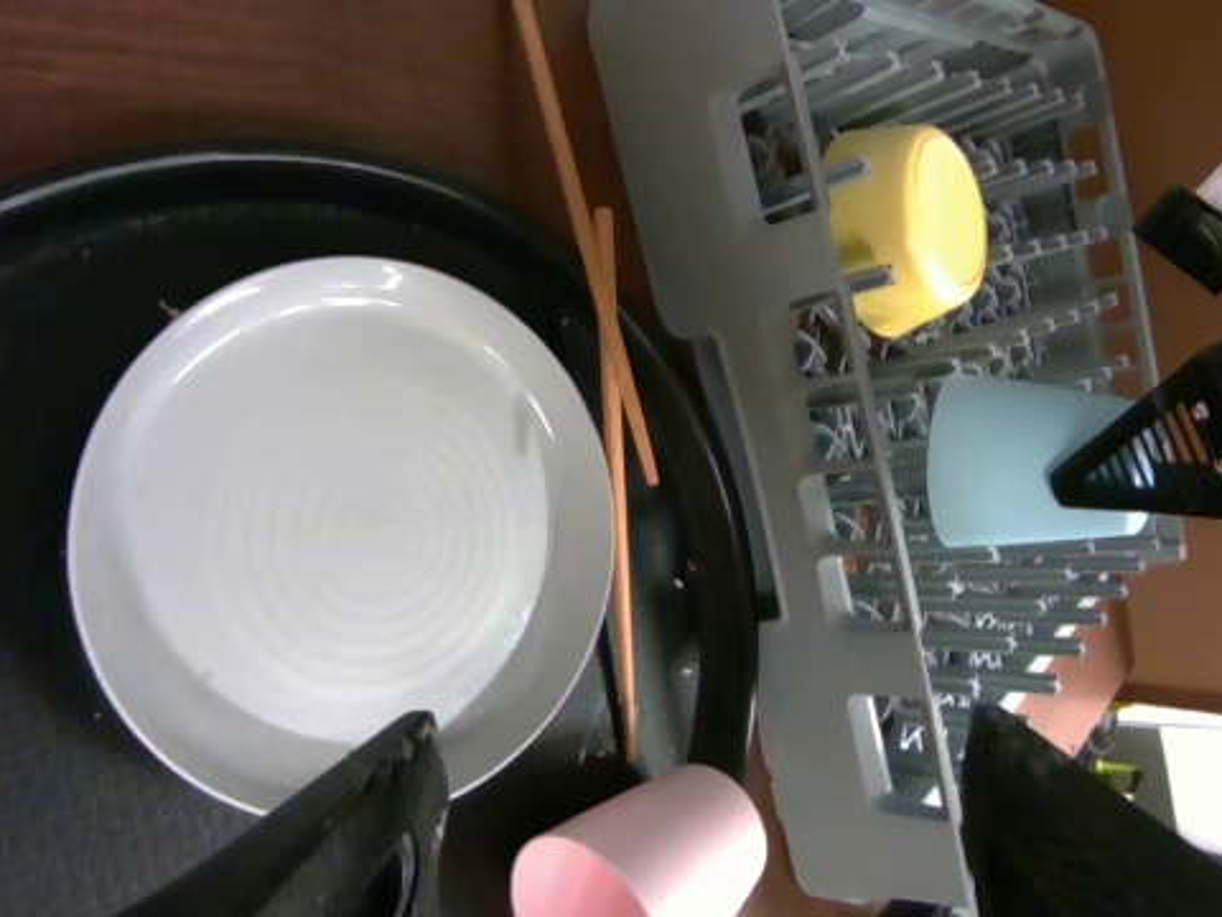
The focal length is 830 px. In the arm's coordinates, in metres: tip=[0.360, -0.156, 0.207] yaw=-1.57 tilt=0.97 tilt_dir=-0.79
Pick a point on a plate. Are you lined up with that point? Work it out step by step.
Plate: pixel (327, 533)
Spot straight below the gripper: (179, 653)
Gap right in the picture ≈ 0.041 m
Gap up in the picture ≈ 0.039 m
Picture right, in the arm's axes = (cos(yaw), sin(yaw)) = (cos(-1.57), sin(-1.57)) = (0.001, -1.000)
Picture up, in the arm's axes = (-sin(yaw), cos(yaw)) = (1.000, 0.001)
Move = gap right * picture right + gap up * picture up = 0.041 * (0.001, -1.000) + 0.039 * (1.000, 0.001) = (0.039, -0.041) m
New position = tip + move = (0.360, -0.156) + (0.039, -0.041) = (0.399, -0.197) m
Distance to move = sqrt(0.039^2 + (-0.041)^2) = 0.057 m
Lined up (within 0.02 m)? 0.057 >= 0.02, so no
